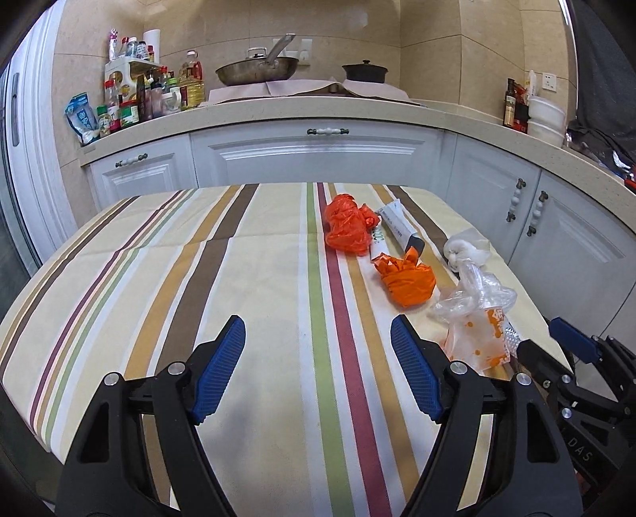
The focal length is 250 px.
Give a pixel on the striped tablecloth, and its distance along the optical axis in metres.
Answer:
(246,279), 0.232 metres

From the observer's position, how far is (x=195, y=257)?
26.1 cm

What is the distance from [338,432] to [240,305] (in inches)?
5.26

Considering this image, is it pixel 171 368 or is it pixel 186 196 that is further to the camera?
pixel 186 196

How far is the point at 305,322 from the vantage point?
19.1 cm

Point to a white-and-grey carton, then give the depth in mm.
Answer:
(398, 229), 271 mm

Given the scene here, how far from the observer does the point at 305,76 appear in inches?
36.91

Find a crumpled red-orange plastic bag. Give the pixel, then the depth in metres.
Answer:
[348,229], 0.253 metres

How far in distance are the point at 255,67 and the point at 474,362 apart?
89.8 centimetres

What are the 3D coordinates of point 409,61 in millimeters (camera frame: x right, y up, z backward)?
(450, 973, -869)

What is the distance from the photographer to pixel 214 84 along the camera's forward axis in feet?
2.820

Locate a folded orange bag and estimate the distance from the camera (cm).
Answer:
(407, 280), 19.1 cm

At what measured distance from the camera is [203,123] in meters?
0.527

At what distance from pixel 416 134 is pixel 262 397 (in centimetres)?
79.8

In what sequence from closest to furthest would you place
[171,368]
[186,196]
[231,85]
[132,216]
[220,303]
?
1. [171,368]
2. [220,303]
3. [132,216]
4. [186,196]
5. [231,85]

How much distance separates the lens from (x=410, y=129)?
2.154 ft

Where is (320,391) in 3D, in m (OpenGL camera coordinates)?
(0.001, -0.087, -0.143)

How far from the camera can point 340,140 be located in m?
0.649

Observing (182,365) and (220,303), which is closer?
(182,365)

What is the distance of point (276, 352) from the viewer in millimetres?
168

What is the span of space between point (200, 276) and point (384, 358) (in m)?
0.193
